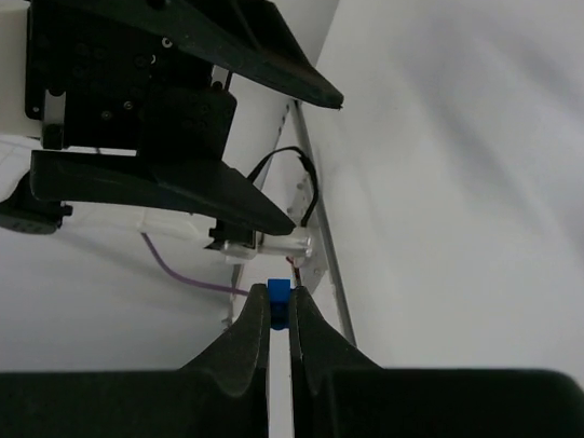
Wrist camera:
The depth of pixel [110, 276] is 120.9 cm.
The range from the camera to pixel [378, 363] is 44.8 cm.
The camera's distance to pixel [357, 232] comes out to 52.7 cm.
The camera's distance to pixel [188, 351] is greater than its distance to pixel [171, 269] by 36.6 cm.
As for pixel [236, 227] and pixel [179, 395], the farther away is pixel [236, 227].
